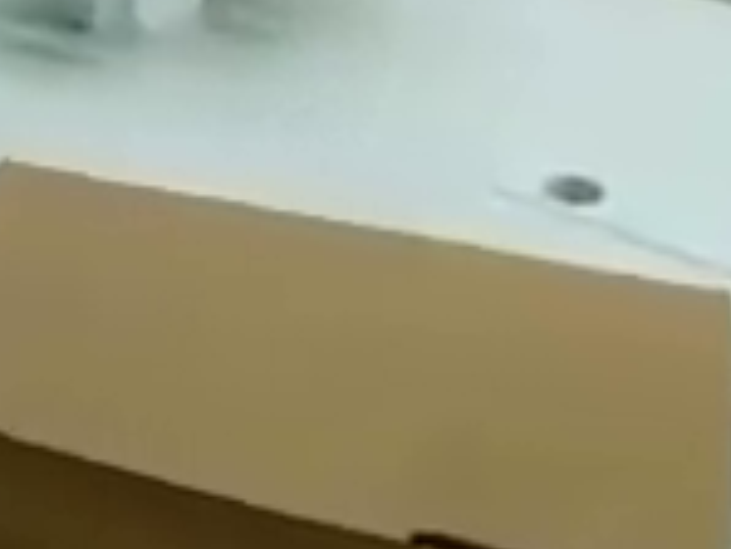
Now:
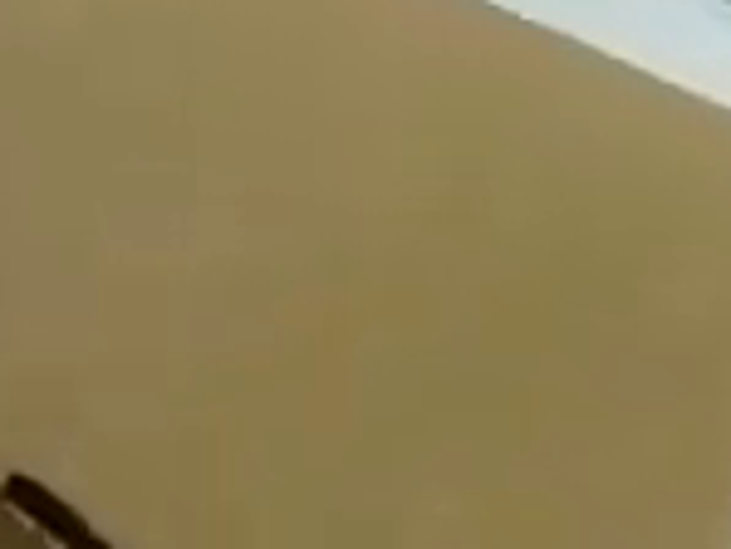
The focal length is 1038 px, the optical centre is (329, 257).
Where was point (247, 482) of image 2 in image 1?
[522, 507]
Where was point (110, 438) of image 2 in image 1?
[446, 508]
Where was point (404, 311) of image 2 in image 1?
[543, 418]
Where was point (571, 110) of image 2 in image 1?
[566, 299]
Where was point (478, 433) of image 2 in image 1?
[610, 461]
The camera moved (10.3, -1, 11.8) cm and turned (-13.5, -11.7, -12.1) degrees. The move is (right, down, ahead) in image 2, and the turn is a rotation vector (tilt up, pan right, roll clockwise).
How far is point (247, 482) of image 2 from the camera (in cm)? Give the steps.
Same point in image 1: (522, 507)
Lens distortion: too large to triangulate
Estimated depth ≈ 13.2 cm
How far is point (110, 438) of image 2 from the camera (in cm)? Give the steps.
Same point in image 1: (446, 508)
Lens distortion: small
Without the rotation = (446, 508) rotated by (13.5, 11.7, 12.1) degrees = (630, 306)
Parallax in x = 630 - 110 = 520 px
Pixels from centre = 630 - 329 = 301 px
Depth = (focal length · move right - pixels from centre · move ahead) / parallax = (1038 · 10.3 - 301 · 11.8) / 520 = (10691.4 - 3551.8) / 520 = 7139.6 / 520 = 13.7 cm
